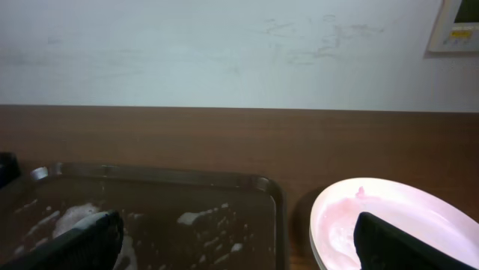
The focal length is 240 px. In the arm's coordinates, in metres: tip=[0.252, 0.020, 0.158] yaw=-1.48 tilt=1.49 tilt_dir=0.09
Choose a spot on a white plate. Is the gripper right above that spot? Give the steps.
White plate: pixel (408, 207)
Where the gripper would land: below the picture
Error right in the picture ≈ 0.213 m
Error up in the picture ≈ 0.159 m
Picture right, in the arm's axes = (cos(yaw), sin(yaw)) = (cos(-1.48), sin(-1.48)) = (0.091, -0.996)
Picture up, in the arm's axes = (-sin(yaw), cos(yaw)) = (0.996, 0.091)
Move = error right · picture right + error up · picture up = 0.213 · (0.091, -0.996) + 0.159 · (0.996, 0.091) = (0.178, -0.198) m
Goal = tip + move = (0.252, 0.020) + (0.178, -0.198) = (0.430, -0.178) m
Distance to move = √(0.178² + (-0.198)²) = 0.266 m
Lined up (within 0.02 m)? 0.266 ≥ 0.02, so no
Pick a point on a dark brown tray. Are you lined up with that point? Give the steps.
Dark brown tray: pixel (236, 202)
Where the gripper would land: below the picture
Error right in the picture ≈ -0.006 m
Error up in the picture ≈ 0.182 m
Picture right, in the arm's axes = (cos(yaw), sin(yaw)) = (cos(-1.48), sin(-1.48)) = (0.091, -0.996)
Picture up, in the arm's axes = (-sin(yaw), cos(yaw)) = (0.996, 0.091)
Move = error right · picture right + error up · picture up = -0.006 · (0.091, -0.996) + 0.182 · (0.996, 0.091) = (0.181, 0.023) m
Goal = tip + move = (0.252, 0.020) + (0.181, 0.023) = (0.433, 0.043) m
Distance to move = √(0.181² + 0.023²) = 0.182 m
Lined up (within 0.02 m)? 0.182 ≥ 0.02, so no
